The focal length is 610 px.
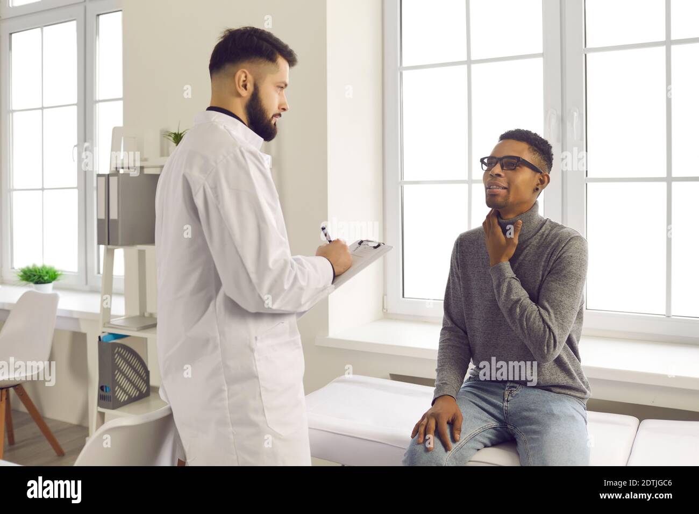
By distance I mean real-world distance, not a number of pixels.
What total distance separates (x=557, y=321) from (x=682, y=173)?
1100 mm

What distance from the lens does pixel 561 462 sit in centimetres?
137

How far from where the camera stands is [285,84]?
4.82 feet

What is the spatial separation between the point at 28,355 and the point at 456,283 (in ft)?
6.99

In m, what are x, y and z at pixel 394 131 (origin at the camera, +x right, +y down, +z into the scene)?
(0.20, -0.55, 2.69)

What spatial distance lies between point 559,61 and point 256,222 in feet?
5.33

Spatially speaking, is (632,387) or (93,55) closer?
(632,387)

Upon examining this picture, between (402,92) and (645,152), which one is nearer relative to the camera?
(645,152)

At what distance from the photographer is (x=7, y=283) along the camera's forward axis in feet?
13.1

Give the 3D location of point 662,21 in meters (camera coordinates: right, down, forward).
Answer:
(1.14, -0.86, 2.23)

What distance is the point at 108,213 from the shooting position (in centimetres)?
250

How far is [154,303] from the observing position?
9.44 ft

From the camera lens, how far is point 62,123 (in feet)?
12.3

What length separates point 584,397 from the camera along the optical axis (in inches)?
62.3

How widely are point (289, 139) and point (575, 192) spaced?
114 centimetres

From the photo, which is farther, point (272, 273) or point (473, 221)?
point (473, 221)

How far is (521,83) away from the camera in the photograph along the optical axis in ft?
8.04

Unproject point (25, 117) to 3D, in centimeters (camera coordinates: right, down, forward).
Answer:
(-205, -88, 389)

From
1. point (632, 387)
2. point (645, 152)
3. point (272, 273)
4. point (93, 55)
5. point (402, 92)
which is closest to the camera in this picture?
point (272, 273)

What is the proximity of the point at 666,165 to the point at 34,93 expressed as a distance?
3581 millimetres

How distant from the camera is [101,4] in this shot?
354 centimetres

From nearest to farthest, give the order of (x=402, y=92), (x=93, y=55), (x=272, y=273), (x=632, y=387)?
(x=272, y=273) < (x=632, y=387) < (x=402, y=92) < (x=93, y=55)

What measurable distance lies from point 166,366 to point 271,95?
0.67 metres
